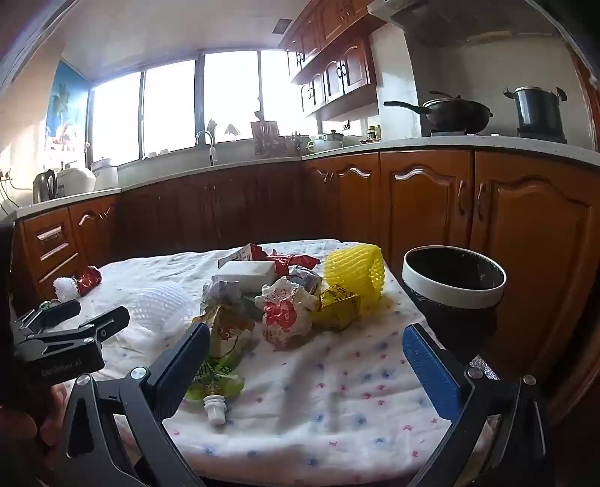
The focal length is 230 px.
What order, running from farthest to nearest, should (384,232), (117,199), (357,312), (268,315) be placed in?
(117,199)
(384,232)
(357,312)
(268,315)

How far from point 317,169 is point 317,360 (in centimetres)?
144.6

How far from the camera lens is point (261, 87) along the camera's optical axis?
1.97 m

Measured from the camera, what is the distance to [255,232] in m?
1.74

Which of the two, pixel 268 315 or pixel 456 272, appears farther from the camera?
pixel 456 272

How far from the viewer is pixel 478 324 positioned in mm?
271

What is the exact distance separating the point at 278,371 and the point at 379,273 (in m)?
0.17

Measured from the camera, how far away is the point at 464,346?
0.943ft

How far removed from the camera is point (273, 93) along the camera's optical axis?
203.5 cm

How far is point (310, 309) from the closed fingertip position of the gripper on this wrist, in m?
0.13

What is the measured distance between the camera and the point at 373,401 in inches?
6.70

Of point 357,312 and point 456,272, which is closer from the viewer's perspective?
point 357,312

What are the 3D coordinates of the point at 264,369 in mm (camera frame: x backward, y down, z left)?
(-218, 117, 42)

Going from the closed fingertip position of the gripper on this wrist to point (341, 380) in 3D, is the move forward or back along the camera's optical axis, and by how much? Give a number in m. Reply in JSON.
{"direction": "forward", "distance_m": 0.068}

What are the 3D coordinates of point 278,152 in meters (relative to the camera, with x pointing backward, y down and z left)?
(-1.957, -0.955, 0.236)

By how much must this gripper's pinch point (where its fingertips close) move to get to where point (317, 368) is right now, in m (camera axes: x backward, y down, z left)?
(-0.087, 0.077, -0.012)

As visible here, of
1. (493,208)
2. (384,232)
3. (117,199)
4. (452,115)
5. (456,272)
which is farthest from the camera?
(117,199)

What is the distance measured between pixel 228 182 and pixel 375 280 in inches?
60.65

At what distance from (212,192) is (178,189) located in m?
0.26

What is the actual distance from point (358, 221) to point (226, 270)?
0.97 metres

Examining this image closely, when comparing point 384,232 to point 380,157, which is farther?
point 384,232

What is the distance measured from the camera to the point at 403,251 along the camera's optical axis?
906 millimetres

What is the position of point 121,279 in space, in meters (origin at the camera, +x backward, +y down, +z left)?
(-0.460, 0.059, 0.475)

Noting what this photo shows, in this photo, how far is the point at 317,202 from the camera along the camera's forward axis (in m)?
1.61

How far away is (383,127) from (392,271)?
885 millimetres

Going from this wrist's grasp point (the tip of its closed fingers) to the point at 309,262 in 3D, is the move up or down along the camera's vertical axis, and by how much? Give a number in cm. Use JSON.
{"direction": "up", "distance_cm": 2.8}

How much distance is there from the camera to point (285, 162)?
5.445 feet
